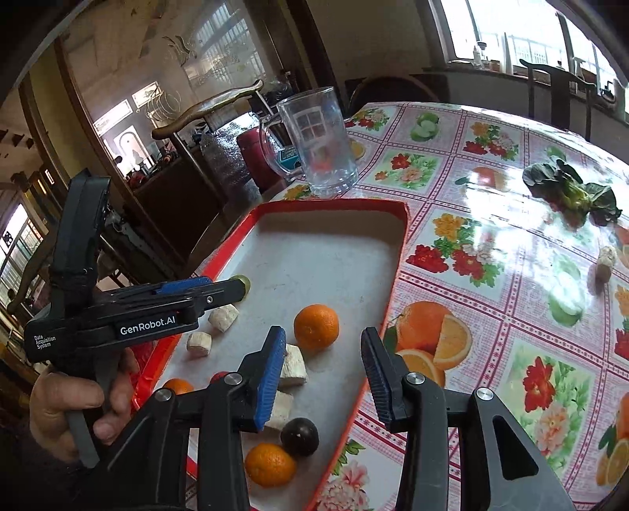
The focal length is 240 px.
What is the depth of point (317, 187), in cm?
34.7
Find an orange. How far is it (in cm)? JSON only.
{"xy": [315, 325], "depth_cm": 17.3}
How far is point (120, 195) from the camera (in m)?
0.80
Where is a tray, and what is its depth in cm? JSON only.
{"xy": [335, 254], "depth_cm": 25.3}
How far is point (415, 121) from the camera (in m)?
0.36
